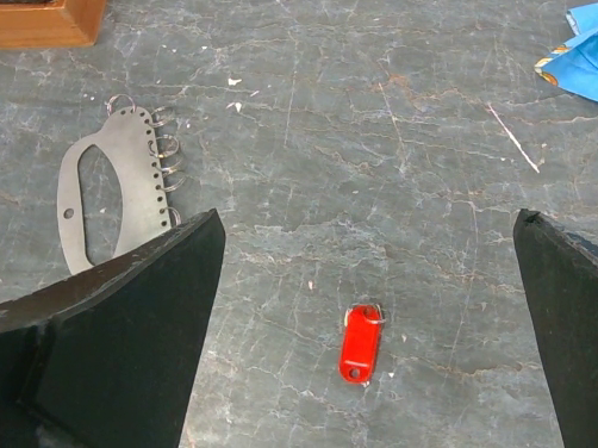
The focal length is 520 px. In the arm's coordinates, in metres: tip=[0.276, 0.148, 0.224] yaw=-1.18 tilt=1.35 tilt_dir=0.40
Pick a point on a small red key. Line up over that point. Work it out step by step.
Small red key: at (363, 317)
Going straight down, the gripper lands at: (381, 331)
Offset right in the image ~ -0.011 m
Offset up in the image ~ 0.009 m
Image right, in the arm's axes = (cos(yaw), sin(yaw)) = (cos(-1.18), sin(-1.18)) = (0.381, -0.925)
Image up, in the arm's axes = (-sin(yaw), cos(yaw)) = (0.925, 0.381)
Move = offset right * image right + offset up * image up = -0.011 * (0.381, -0.925) + 0.009 * (0.925, 0.381) = (0.004, 0.014) m
New position = tip + move = (0.276, 0.148) + (0.004, 0.014) = (0.280, 0.162) m
Length of the move = sqrt(0.004**2 + 0.014**2) = 0.015 m
Lined up already (within 0.02 m)? 0.015 < 0.02, so yes
